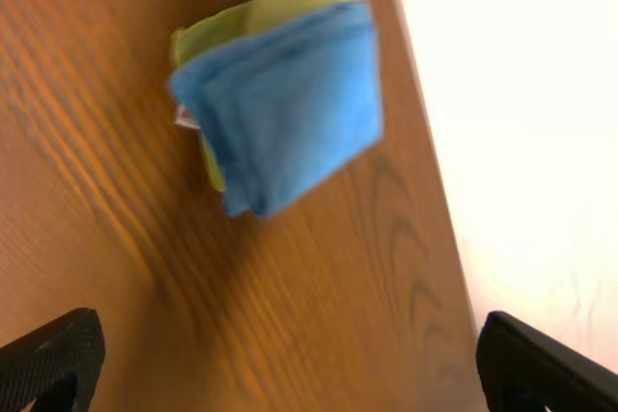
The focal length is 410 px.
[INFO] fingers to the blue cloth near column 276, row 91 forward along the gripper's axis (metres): 0.19
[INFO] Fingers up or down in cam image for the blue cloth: up
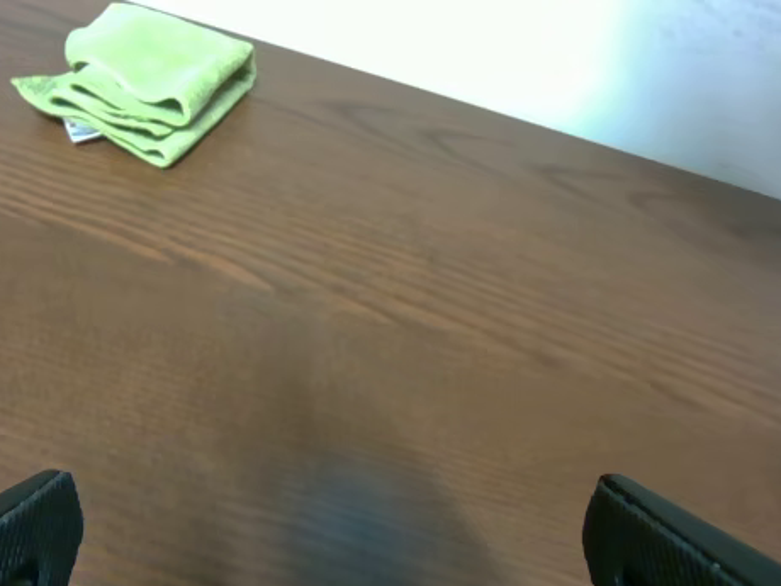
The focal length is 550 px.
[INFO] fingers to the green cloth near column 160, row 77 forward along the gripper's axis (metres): 0.35
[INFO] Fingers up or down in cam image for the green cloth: up
